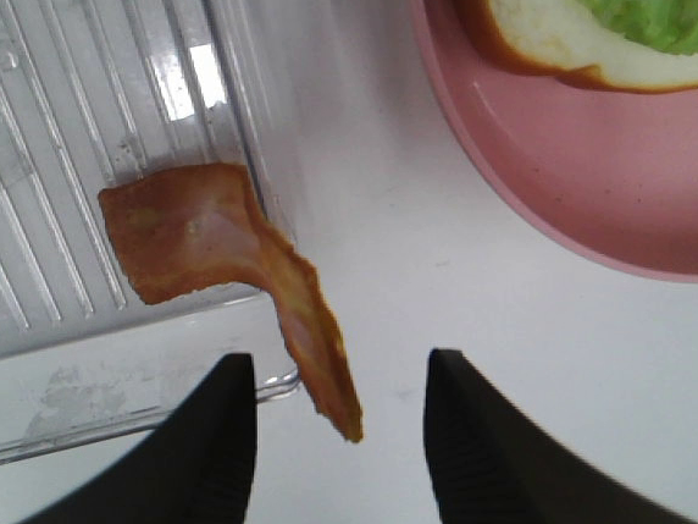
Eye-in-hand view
- So how much further back is the spot at pixel (383, 426) than the spot at pixel (149, 439), then?
- Approx. 0.150 m.
- State how much farther from the camera the spot at pixel (12, 523) is than the spot at pixel (367, 42).
- Approx. 0.051 m.
- Camera distance of the spot at pixel (337, 58)?
- Approx. 0.182 m.
